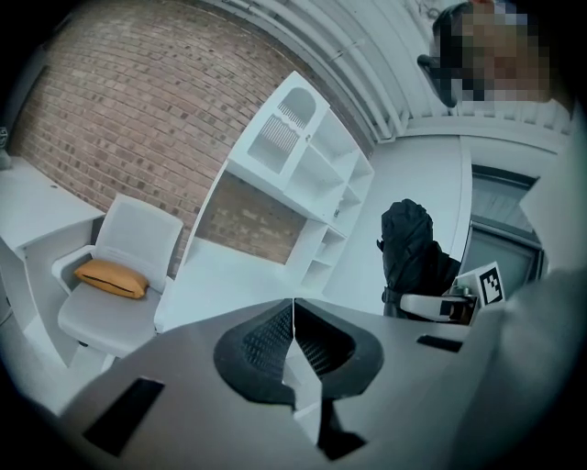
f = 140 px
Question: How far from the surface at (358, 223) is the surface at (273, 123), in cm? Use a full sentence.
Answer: The direct distance between the surface at (273, 123) and the surface at (358, 223) works out to 120.2 centimetres.

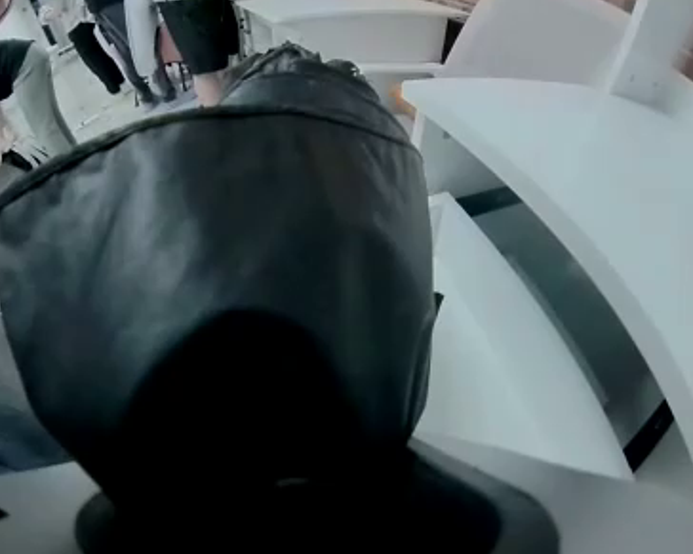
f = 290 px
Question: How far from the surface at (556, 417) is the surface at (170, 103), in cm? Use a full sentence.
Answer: The direct distance between the surface at (170, 103) and the surface at (556, 417) works out to 285.6 centimetres.

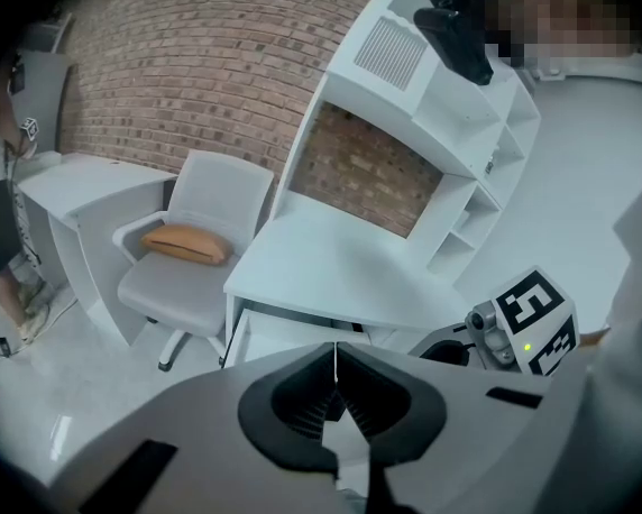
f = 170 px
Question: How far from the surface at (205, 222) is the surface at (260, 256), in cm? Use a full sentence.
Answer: The direct distance between the surface at (260, 256) and the surface at (205, 222) works out to 56.2 centimetres.

